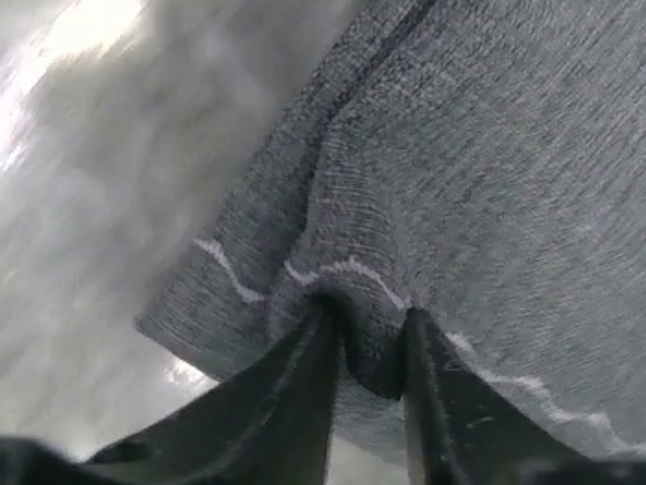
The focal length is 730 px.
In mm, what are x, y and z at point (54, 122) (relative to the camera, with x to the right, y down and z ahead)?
(-48, -22, 136)

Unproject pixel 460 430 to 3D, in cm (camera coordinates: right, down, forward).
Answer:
(1.6, 2.1, 8.1)

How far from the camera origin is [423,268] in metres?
0.154

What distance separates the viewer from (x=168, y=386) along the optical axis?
0.522 feet

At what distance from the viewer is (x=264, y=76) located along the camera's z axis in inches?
5.45

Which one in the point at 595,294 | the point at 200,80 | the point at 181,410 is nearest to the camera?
the point at 181,410

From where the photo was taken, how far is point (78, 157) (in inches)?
5.48

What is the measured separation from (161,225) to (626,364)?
0.115 m

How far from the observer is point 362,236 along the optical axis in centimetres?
14.6

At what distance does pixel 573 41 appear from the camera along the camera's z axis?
142mm

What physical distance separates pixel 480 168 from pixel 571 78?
0.026 metres

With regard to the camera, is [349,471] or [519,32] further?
[349,471]

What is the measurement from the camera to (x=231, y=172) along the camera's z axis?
14.4cm

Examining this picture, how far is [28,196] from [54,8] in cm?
3.5

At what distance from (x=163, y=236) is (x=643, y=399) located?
0.406ft

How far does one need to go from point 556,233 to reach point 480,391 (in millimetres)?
69

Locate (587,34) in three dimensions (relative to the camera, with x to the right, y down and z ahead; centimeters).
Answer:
(5.4, -4.2, 14.1)

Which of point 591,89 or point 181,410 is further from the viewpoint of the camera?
point 591,89

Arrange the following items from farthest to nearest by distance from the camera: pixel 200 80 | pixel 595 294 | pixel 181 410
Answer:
pixel 595 294
pixel 200 80
pixel 181 410

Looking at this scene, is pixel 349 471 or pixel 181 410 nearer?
pixel 181 410

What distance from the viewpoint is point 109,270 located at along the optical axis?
5.82 inches

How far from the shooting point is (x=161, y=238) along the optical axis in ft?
0.482
